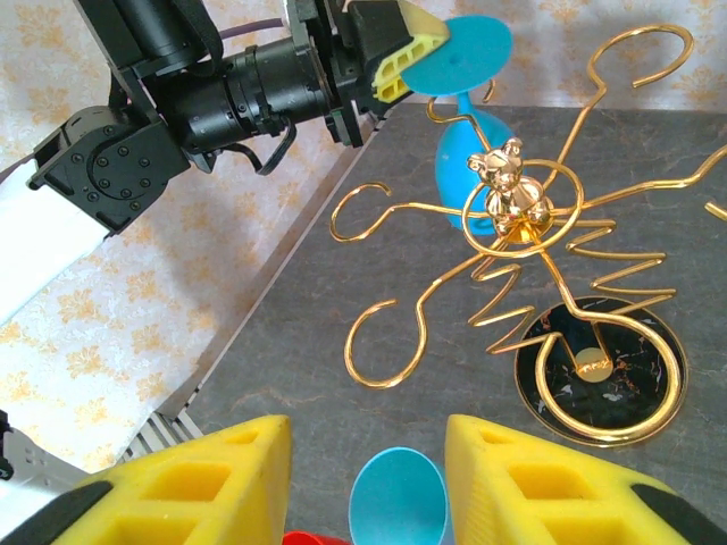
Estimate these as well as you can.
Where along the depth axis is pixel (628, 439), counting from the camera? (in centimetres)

About 40.4 cm.

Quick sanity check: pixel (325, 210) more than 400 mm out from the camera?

yes

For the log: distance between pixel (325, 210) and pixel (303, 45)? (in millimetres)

They're about 570 mm apart.

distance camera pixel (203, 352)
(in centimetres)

It's roughly 83.2 cm from the lens.

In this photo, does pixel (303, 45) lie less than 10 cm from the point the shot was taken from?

no

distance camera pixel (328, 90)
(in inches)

11.7 in.

